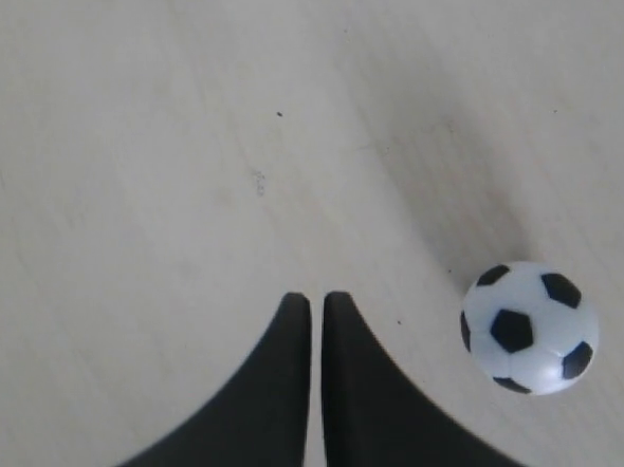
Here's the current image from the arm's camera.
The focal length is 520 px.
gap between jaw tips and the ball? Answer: About 5.3 cm
